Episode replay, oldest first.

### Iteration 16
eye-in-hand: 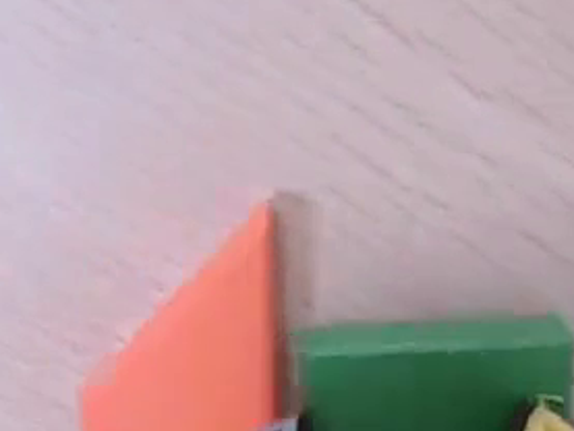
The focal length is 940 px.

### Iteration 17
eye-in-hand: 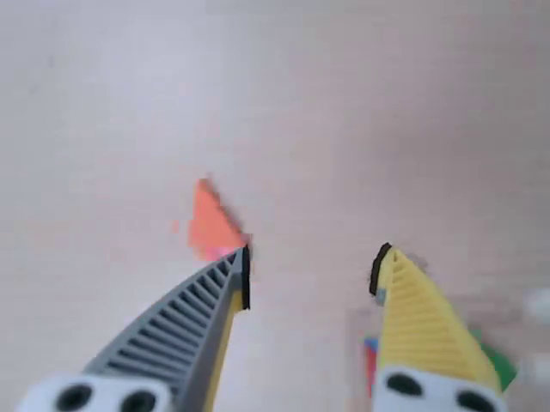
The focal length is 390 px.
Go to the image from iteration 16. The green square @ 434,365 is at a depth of 112 millimeters.
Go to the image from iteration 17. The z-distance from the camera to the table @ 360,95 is 213 millimeters.
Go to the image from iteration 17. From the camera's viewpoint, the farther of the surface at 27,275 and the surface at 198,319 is the surface at 27,275.
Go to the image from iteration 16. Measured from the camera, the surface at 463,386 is 112 millimeters away.
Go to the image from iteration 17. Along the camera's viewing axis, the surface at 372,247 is 216 millimeters out.
